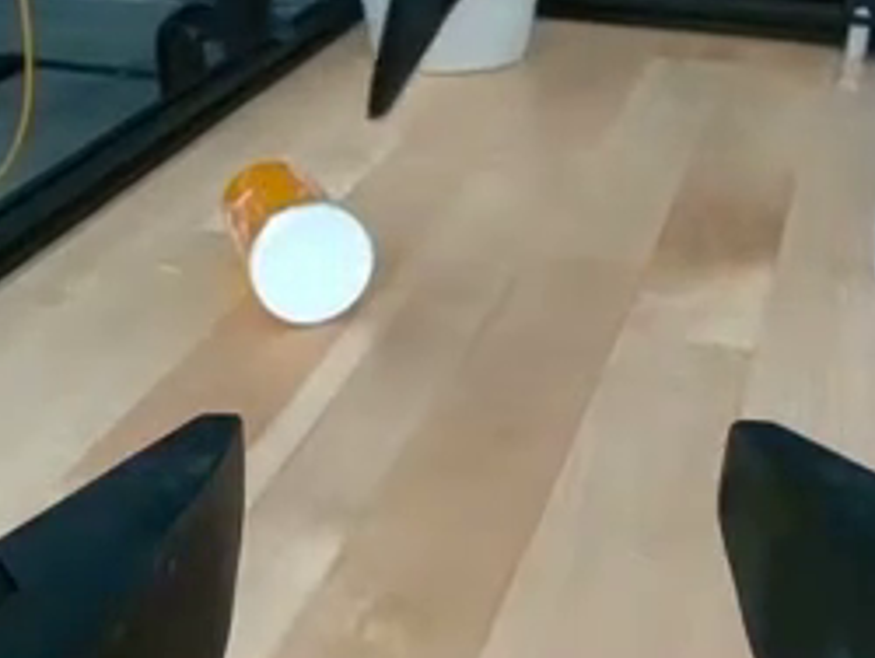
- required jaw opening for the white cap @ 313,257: 0.044 m
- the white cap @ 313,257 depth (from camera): 0.407 m
